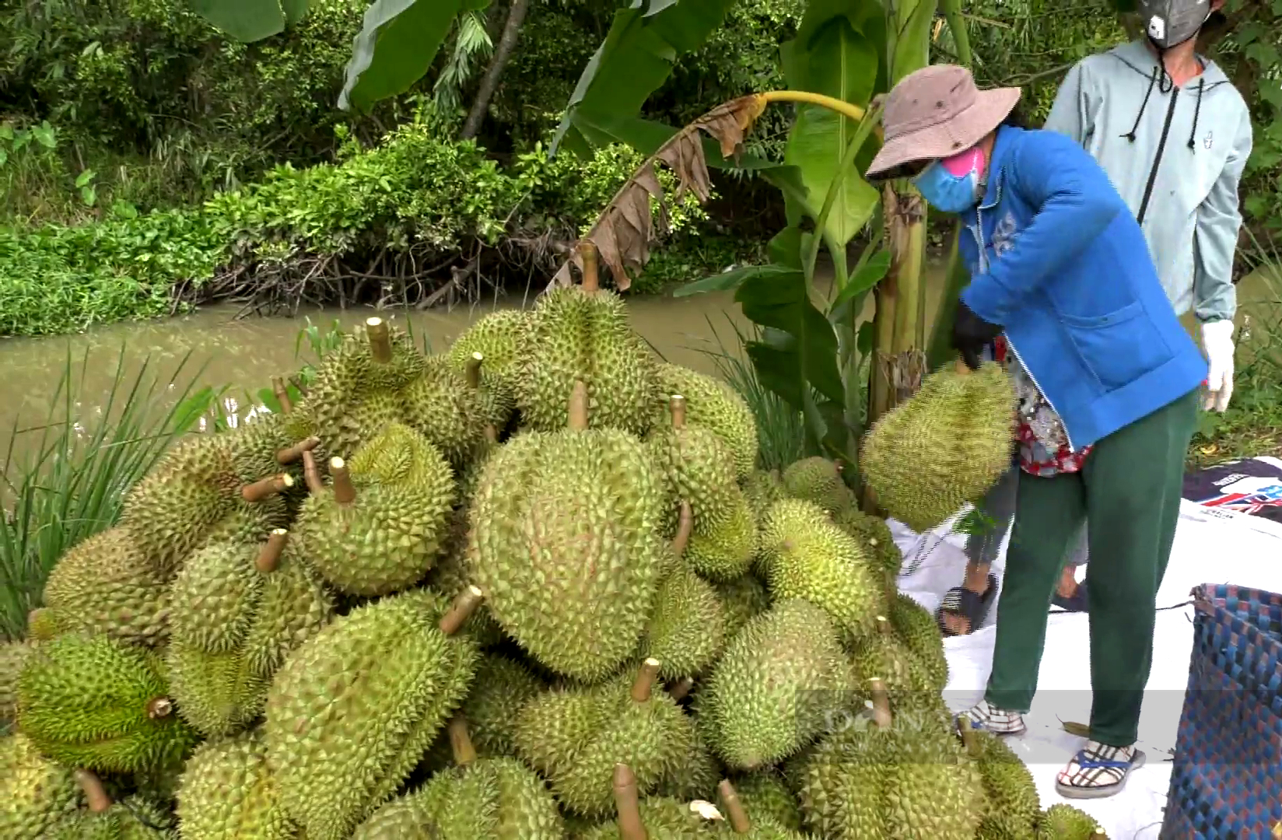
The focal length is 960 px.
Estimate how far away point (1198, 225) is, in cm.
221.0
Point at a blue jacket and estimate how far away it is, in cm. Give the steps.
Pixel: (1076, 288)
Endpoints: (999, 131), (1137, 418)
Size in the image = √((1137 − 999)² + (418 − 131)²) = 318 px
Real size ≈ 60.9 cm
Distance from the camera = focal length × real size / size in the image = 960 × 60.9 / 318 = 183.8 cm
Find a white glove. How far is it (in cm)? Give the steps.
Pixel: (1218, 363)
Endpoints: (1218, 411), (1220, 321)
Size in the image = √((1220 − 1218)² + (411 − 321)²) = 90 px
Real size ≈ 20.3 cm
Distance from the camera = focal length × real size / size in the image = 960 × 20.3 / 90 = 216.5 cm
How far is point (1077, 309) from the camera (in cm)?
184.6
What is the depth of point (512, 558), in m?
1.273
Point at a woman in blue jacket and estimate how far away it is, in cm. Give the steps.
Pixel: (1063, 389)
Endpoints: (1001, 91), (1119, 789)
Size in the image = √((1119 − 1001)² + (789 − 91)²) = 708 px
Real size ≈ 138.8 cm
Distance from the camera = focal length × real size / size in the image = 960 × 138.8 / 708 = 188.2 cm
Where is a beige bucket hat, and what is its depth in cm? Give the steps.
Pixel: (937, 116)
Endpoints: (868, 167), (1017, 87)
Size in the image = √((1017 − 868)² + (167 − 87)²) = 169 px
Real size ≈ 32.3 cm
Distance from the camera = focal length × real size / size in the image = 960 × 32.3 / 169 = 183.5 cm
